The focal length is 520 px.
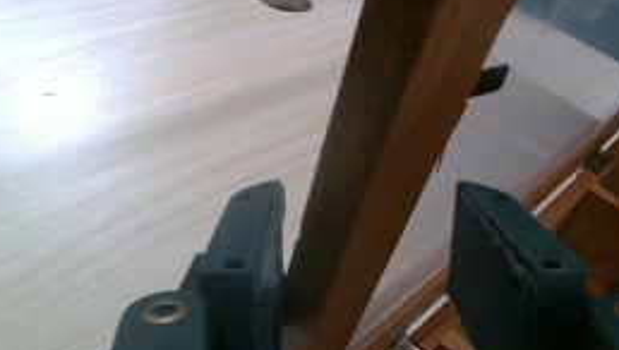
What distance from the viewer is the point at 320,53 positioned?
389 mm

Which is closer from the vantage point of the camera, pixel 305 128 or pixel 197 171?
pixel 197 171

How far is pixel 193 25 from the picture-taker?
38.1 centimetres

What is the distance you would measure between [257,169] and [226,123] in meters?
0.041

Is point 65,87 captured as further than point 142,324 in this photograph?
Yes

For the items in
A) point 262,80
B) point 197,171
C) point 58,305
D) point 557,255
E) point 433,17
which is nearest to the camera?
point 433,17

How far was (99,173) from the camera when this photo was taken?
25.2cm

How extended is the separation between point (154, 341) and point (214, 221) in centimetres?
18.4

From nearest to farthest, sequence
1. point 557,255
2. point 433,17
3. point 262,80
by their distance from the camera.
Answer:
1. point 433,17
2. point 557,255
3. point 262,80

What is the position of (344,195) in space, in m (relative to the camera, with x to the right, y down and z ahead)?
(0.005, 0.003, 0.069)

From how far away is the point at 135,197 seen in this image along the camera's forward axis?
0.245 metres

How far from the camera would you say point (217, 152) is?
0.923ft

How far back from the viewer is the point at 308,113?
327mm

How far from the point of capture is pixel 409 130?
2.46 inches

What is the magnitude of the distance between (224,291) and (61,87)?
0.867 feet

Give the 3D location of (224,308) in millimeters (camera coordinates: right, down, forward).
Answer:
(-12, 19, 74)

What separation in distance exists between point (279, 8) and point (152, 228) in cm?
26.1

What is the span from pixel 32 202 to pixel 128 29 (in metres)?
0.168

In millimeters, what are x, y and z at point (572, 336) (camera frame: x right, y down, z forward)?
(36, 22, 70)

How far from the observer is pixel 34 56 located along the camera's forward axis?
311mm

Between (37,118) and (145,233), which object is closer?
(145,233)

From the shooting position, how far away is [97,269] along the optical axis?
212 mm
